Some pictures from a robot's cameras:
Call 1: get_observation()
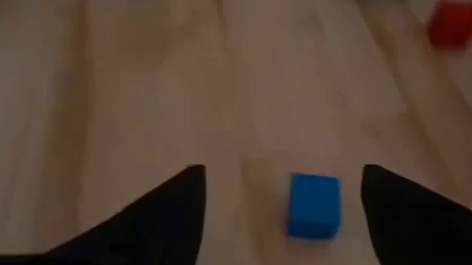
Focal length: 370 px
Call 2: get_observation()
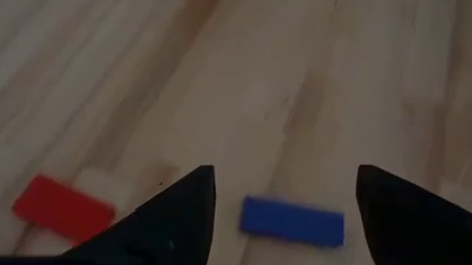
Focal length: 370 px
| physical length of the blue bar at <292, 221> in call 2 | 76 millimetres |
